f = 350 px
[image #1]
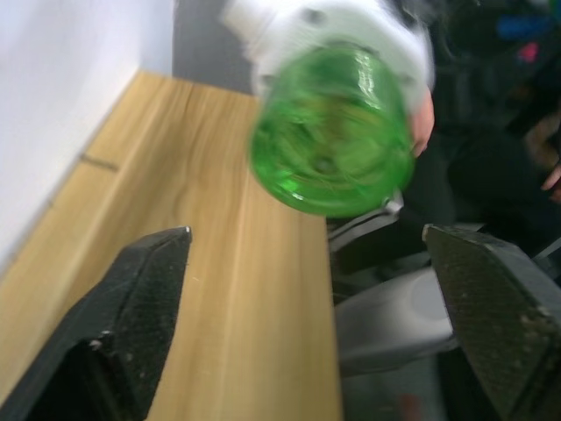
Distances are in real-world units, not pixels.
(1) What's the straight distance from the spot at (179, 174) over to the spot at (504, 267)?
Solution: 384 mm
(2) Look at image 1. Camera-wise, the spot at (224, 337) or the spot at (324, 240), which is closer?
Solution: the spot at (224, 337)
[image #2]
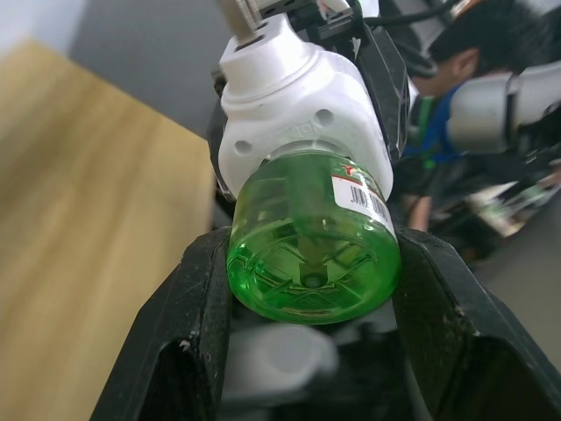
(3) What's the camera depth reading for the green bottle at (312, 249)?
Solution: 76 mm
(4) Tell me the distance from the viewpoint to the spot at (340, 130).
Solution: 96 mm
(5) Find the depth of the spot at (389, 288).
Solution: 80 mm
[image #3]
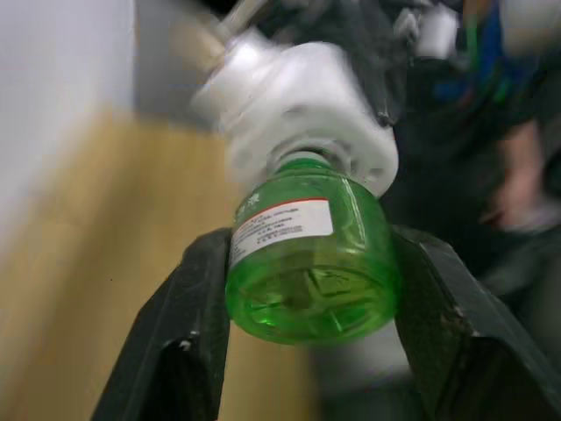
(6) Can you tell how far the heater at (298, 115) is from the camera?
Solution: 95 mm
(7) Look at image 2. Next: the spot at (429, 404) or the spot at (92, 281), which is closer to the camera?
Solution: the spot at (429, 404)
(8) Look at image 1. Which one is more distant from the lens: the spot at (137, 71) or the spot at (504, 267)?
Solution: the spot at (137, 71)
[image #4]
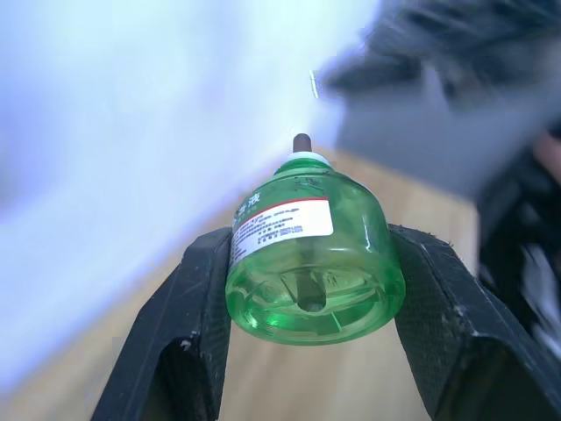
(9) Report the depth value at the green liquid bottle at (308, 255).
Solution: 71 mm
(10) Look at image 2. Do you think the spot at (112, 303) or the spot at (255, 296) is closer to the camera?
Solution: the spot at (255, 296)
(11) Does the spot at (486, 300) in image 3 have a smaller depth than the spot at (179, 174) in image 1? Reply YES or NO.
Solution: YES
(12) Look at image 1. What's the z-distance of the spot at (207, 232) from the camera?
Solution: 363 mm
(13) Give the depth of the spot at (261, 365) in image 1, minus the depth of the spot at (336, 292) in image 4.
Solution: 201 mm
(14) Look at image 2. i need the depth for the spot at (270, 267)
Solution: 81 mm
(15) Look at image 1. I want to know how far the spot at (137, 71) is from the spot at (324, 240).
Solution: 372 mm
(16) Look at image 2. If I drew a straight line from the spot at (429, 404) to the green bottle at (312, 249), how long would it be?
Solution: 39 mm
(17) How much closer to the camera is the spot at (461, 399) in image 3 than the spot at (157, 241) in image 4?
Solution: 246 mm
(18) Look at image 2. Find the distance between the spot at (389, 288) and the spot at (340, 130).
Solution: 44 mm
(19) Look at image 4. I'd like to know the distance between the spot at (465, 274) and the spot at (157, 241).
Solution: 281 mm
